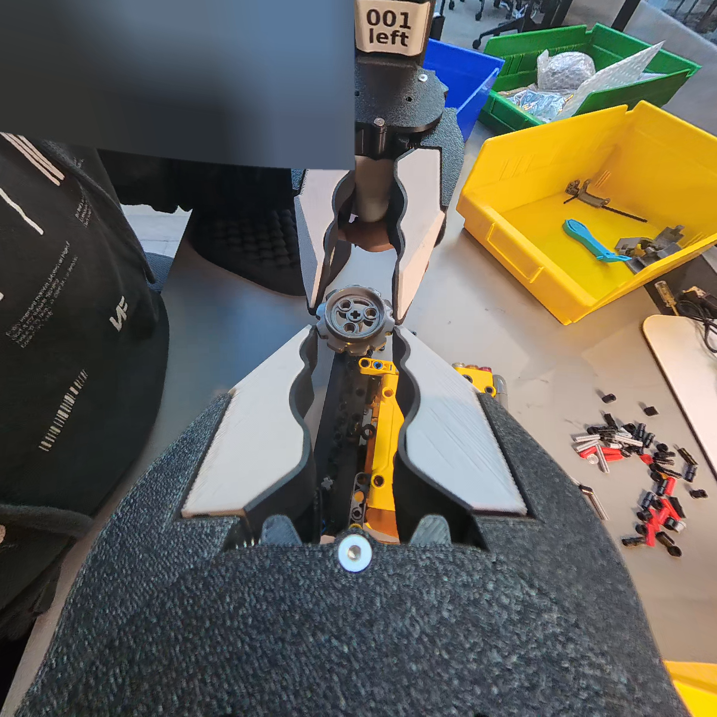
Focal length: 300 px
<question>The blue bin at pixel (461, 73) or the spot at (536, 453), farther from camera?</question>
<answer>The blue bin at pixel (461, 73).</answer>
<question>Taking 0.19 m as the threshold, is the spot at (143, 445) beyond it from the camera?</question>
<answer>Yes.</answer>
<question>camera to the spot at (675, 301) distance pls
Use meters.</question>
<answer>0.366 m.</answer>
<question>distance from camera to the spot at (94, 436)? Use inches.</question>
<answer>8.1 in.</answer>
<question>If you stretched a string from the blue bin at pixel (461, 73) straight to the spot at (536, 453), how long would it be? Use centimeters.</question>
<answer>62.7 cm.</answer>
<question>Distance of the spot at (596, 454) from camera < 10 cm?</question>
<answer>No.</answer>
